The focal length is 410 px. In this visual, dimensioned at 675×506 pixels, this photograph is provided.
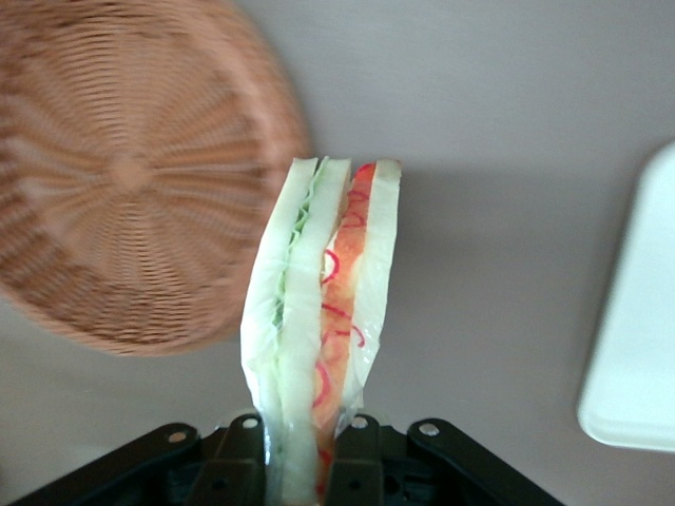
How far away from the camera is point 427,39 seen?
11.01 inches

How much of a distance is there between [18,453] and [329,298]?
56.6 centimetres

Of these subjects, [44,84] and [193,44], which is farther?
[44,84]

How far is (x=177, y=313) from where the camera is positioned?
1.146ft

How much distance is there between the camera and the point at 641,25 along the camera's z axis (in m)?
0.263

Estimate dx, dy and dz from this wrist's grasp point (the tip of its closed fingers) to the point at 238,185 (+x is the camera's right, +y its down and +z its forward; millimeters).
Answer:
(-68, -110, 158)

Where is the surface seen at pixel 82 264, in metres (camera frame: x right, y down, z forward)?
(-0.230, 0.005, 0.363)

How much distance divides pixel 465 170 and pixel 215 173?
193mm

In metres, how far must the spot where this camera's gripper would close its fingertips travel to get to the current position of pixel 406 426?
0.274

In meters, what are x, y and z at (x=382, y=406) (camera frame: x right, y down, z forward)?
(0.041, 0.144, 0.396)

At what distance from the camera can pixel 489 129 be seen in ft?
0.969

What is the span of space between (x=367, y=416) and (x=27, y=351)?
458 millimetres

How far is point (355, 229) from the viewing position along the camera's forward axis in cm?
14.0

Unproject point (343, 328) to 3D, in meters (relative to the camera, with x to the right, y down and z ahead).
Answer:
(0.001, 0.021, 0.124)

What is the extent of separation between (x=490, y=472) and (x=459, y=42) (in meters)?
0.273

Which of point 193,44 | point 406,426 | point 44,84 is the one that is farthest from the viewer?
point 406,426

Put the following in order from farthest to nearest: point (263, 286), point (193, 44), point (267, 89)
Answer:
point (193, 44), point (267, 89), point (263, 286)

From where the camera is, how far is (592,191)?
0.990ft

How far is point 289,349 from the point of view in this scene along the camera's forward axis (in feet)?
0.398

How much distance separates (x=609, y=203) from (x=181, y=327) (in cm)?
34.8

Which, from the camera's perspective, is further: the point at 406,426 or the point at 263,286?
the point at 406,426

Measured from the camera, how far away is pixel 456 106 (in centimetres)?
29.3

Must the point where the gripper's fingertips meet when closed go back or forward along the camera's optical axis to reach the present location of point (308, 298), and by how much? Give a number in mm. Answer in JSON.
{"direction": "back", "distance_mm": 36}

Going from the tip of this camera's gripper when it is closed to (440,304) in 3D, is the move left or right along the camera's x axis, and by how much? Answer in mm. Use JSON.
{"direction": "right", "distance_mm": 98}

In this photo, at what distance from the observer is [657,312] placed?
0.326 m

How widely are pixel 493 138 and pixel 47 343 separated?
0.465 m
